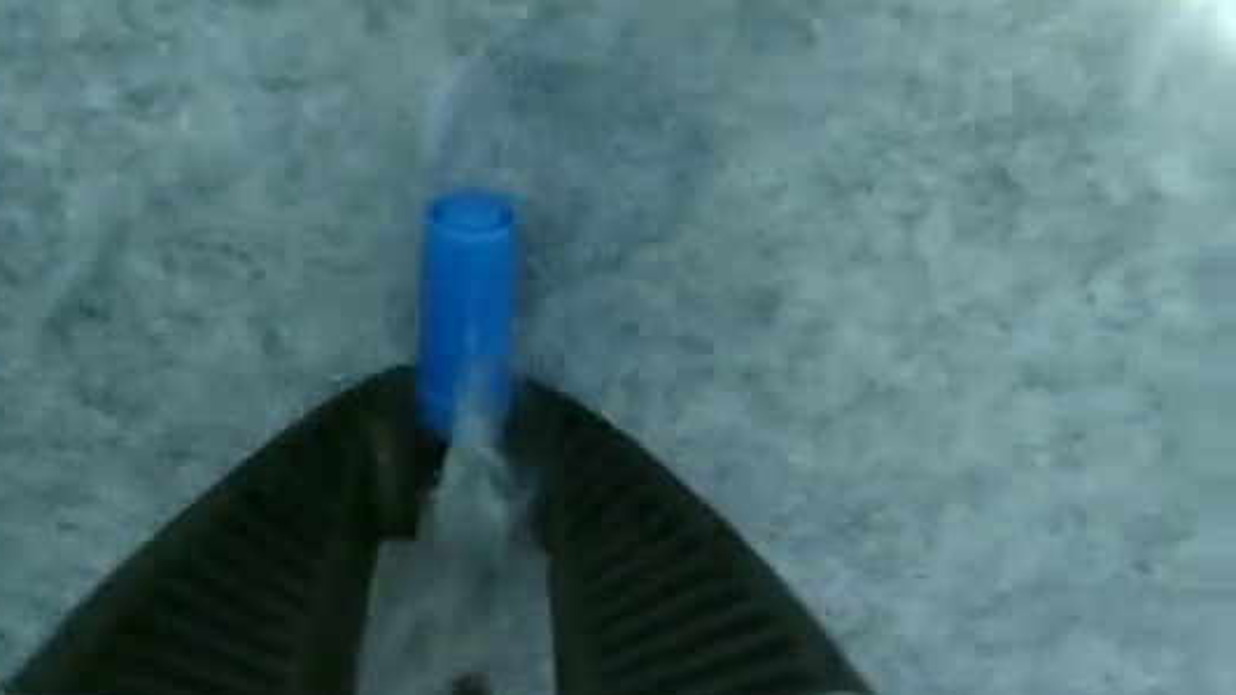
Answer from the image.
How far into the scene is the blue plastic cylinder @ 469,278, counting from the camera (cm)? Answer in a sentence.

Measured from the camera, the blue plastic cylinder @ 469,278 is 10.8 centimetres away.

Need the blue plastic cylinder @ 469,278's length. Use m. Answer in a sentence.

The overall length of the blue plastic cylinder @ 469,278 works out to 0.022 metres.

